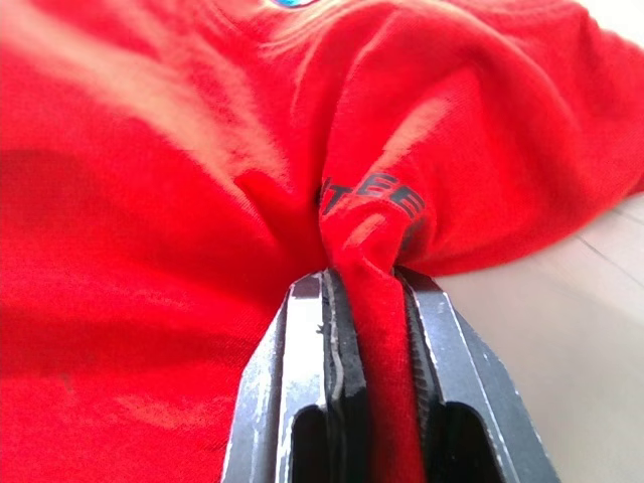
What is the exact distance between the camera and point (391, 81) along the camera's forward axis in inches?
3.70

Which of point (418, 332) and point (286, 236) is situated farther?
point (286, 236)

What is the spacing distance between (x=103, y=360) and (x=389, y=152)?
0.272 ft

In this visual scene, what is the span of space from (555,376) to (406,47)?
83 mm

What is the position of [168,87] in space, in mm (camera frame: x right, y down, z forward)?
(-44, -43, 111)

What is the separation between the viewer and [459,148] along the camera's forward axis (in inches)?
3.55

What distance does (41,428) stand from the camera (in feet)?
0.287

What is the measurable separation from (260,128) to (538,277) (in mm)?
82

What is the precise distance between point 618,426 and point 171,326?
0.330ft

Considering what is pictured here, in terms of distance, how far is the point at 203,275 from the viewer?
97 millimetres

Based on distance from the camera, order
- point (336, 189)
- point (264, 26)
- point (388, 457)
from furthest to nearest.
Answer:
point (264, 26) > point (336, 189) > point (388, 457)

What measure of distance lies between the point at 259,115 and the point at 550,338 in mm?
93

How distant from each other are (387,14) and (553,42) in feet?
0.142

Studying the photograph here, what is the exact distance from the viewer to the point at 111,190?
0.096 m

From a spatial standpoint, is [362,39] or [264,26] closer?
[362,39]

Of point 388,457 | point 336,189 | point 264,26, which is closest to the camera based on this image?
point 388,457

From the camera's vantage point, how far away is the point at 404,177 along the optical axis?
8.3cm

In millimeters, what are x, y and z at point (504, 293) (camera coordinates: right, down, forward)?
(46, 14, 98)

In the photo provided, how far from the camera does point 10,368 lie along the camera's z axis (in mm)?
92

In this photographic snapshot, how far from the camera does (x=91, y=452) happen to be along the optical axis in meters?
0.085

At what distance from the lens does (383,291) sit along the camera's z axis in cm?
7.0

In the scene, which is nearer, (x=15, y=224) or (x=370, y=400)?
(x=370, y=400)

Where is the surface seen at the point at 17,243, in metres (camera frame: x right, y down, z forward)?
(-0.077, 0.001, 0.097)
